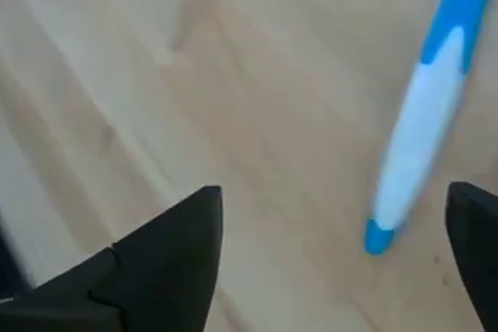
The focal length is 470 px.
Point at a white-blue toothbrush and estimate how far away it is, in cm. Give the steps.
Position in the image: (440, 70)
Edge pixels: (422, 54), (468, 70)
Apparent size = sqrt((468 - 422)**2 + (70 - 54)**2) = 49 px
True size ~ 1.3 cm
Distance from the camera = focal length * true size / apparent size = 470 * 1.3 / 49 = 12.5 cm
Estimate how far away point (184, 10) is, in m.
0.193
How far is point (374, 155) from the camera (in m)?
0.145
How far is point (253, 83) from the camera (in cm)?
17.3
